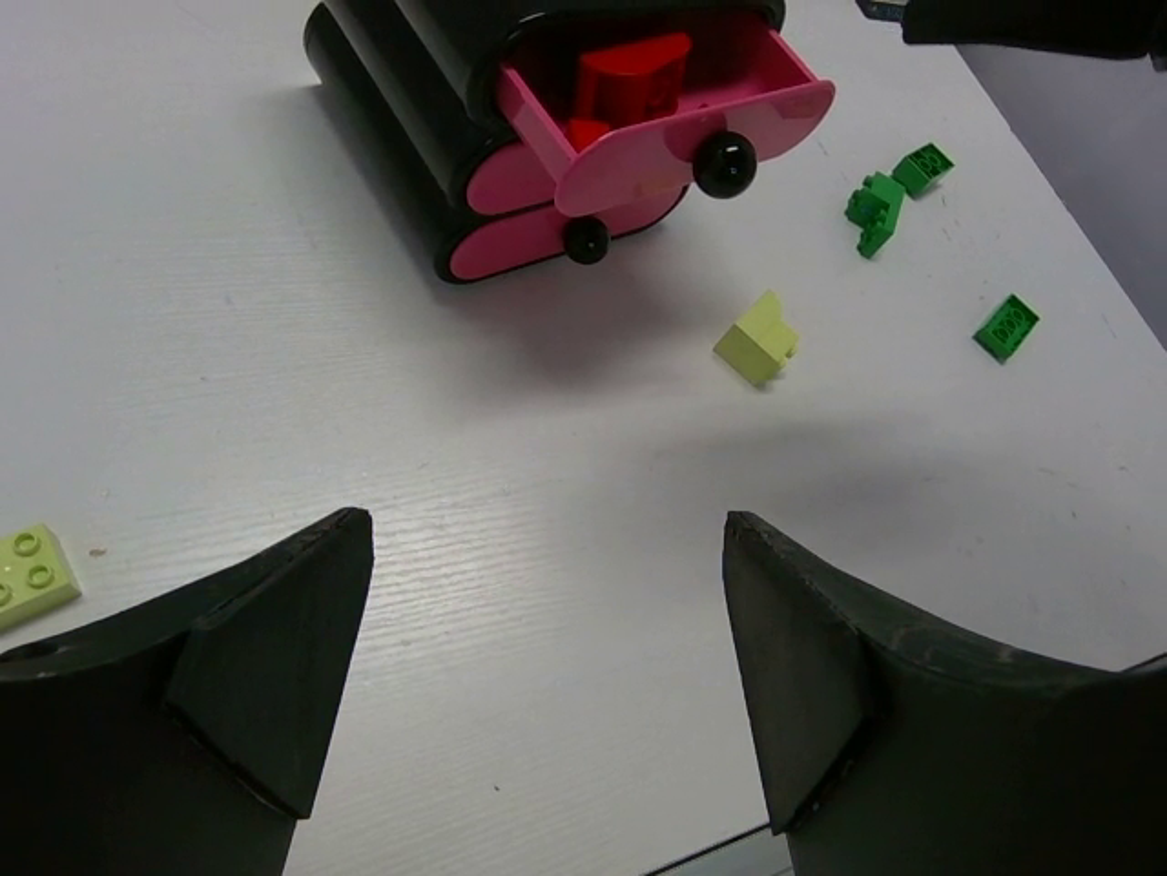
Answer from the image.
[request] If the robot exchanged the positions of the green brick @ 1007,329 and the pale yellow lego @ 759,342, would the green brick @ 1007,329 appear on the right or left of the pale yellow lego @ 759,342?
[reply] left
[request] If each half of the frame held a separate inventory, which half's inventory, left or right, would contain the pale yellow lego @ 759,342?
[reply] right
